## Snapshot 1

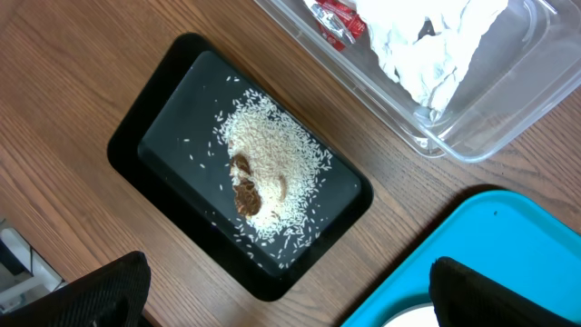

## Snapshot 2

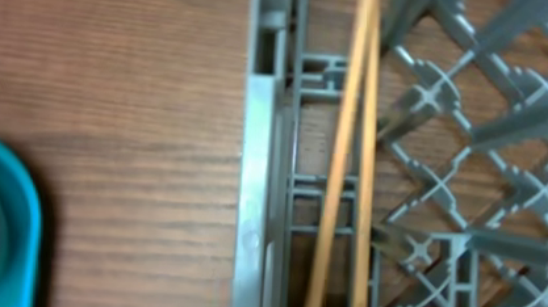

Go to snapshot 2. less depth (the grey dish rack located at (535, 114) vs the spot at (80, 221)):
The grey dish rack located at (535, 114)
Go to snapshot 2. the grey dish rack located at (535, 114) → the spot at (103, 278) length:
22.8 cm
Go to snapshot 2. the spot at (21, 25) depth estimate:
26.0 cm
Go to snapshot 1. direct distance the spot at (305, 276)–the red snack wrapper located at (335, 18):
28.8 cm
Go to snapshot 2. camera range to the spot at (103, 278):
24.0 cm
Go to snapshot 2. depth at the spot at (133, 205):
24.3 cm
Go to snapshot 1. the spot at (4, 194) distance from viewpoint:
42.9 cm
